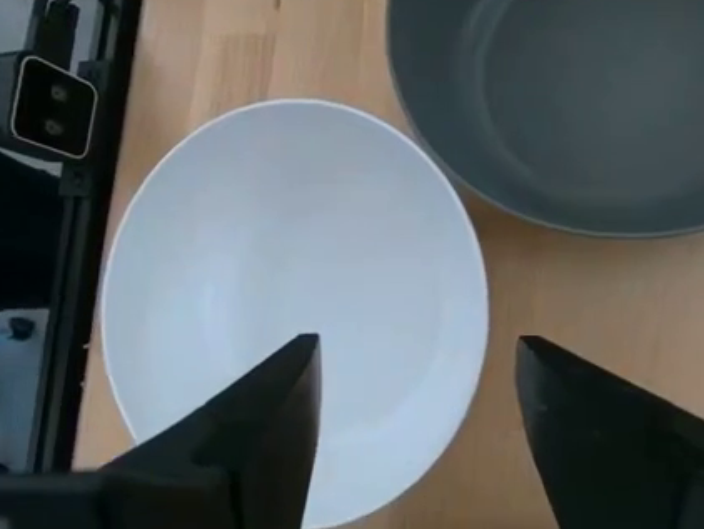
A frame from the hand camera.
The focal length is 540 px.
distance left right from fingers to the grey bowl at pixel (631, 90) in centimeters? Estimate: 9.8 centimeters right.
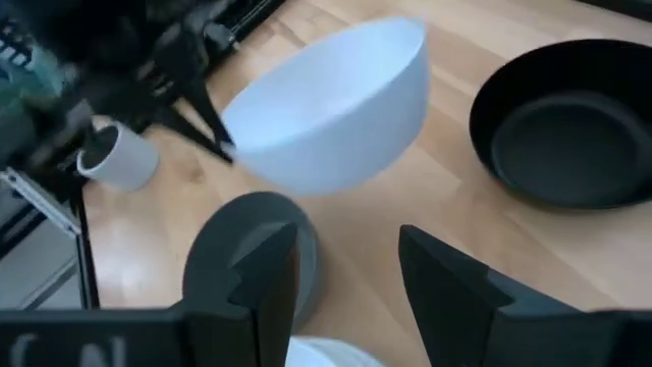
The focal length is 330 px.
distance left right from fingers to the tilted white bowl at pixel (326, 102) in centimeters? Estimate: 1.1 centimeters left.
